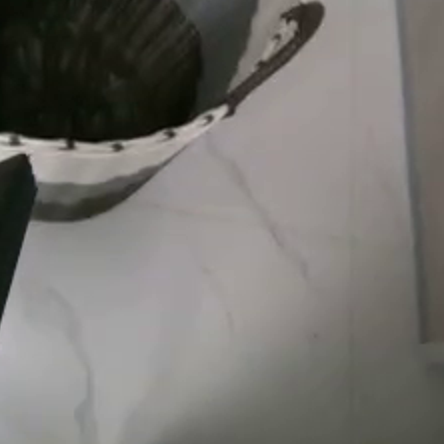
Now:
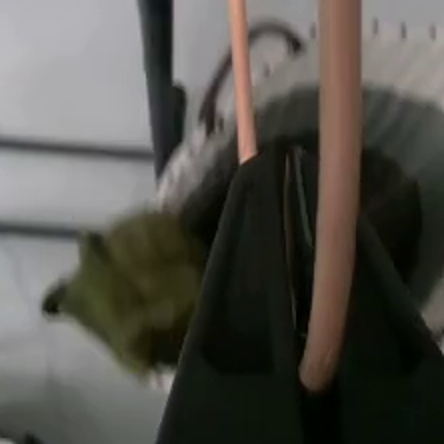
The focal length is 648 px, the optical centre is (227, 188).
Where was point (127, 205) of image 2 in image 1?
out of view
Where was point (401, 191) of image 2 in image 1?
[181, 40]
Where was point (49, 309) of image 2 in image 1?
out of view
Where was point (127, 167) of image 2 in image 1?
out of view
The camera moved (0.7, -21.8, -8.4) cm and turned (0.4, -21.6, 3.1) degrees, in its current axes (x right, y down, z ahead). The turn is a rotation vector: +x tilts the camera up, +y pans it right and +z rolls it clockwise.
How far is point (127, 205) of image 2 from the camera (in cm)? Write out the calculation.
Match in image 1: out of view, so can't triangulate
Estimated depth ≈ 108.0 cm
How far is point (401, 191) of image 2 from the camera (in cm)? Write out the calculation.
Match in image 1: (181, 40)
Lens distortion: small
Corrected for the turn = (181, 40) rotated by (-0.4, 21.6, -3.1) degrees = (423, 34)
Disparity in y = 34 − 191 = -157 px
Pixels from centre = 34 − 188 = -154 px
Depth = (focal length × move down − pixels from centre × move ahead) ÷ disparity = (648 × (-21.8) − (-154) × (-8.4)) ÷ (-157) = (-14126.4 − 1293.6) ÷ (-157) = -15420 ÷ (-157) = 98.2 cm
